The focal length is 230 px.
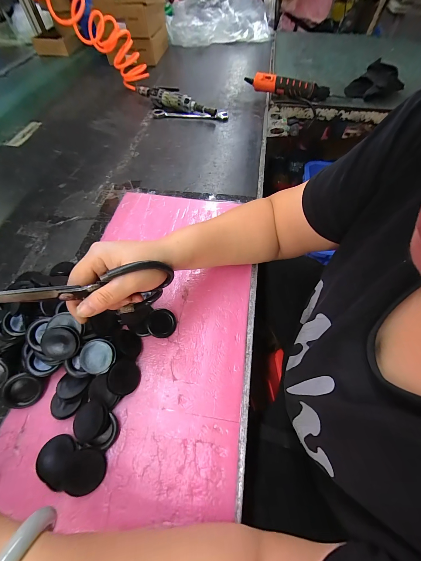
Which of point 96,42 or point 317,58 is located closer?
point 96,42

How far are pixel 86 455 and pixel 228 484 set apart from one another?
0.525ft

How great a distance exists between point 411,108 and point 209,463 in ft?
1.275

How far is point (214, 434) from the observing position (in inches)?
10.61

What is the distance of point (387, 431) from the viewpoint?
158 millimetres

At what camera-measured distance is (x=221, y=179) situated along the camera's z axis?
0.523 metres

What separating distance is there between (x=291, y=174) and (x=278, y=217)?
89.9cm

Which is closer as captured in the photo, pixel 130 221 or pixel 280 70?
pixel 130 221

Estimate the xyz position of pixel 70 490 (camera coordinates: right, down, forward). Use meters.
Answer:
(-0.147, 0.220, 0.238)

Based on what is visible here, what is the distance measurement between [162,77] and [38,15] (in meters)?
0.454

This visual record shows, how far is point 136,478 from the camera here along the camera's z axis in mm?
249

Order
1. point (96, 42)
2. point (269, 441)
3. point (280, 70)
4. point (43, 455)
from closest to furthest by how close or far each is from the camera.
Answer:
point (43, 455) < point (269, 441) < point (96, 42) < point (280, 70)

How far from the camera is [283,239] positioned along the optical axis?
344mm

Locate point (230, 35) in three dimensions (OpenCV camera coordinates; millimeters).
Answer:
(83, -1039, 963)

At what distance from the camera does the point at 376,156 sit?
0.204 meters

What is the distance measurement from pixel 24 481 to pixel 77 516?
70 mm

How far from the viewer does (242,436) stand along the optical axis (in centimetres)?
27.6

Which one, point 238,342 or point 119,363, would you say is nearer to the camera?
point 119,363

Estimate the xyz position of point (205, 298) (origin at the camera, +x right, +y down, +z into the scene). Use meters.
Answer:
(-0.008, 0.029, 0.361)

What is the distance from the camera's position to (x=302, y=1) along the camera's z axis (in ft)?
3.459

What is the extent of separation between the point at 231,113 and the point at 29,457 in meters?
0.868

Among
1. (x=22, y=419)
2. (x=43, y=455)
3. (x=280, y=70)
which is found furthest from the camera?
(x=280, y=70)

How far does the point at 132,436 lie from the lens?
0.268 meters
